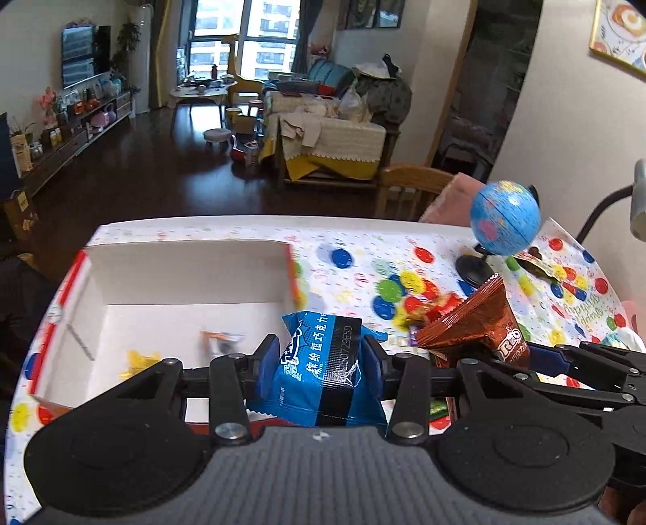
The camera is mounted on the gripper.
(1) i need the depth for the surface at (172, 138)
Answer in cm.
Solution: Around 273.0 centimetres.
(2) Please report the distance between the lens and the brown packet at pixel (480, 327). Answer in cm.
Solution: Around 16.3 centimetres.
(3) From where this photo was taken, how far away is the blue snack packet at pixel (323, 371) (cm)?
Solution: Around 12.2 centimetres.
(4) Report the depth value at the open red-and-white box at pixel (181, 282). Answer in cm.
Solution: Around 36.9 centimetres.
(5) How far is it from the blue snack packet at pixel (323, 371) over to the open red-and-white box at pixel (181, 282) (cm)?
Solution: Around 30.8 centimetres.
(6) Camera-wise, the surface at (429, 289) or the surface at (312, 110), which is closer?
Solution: The surface at (429, 289).
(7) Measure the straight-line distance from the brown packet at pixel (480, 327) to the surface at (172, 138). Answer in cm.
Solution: Around 337.2 centimetres.
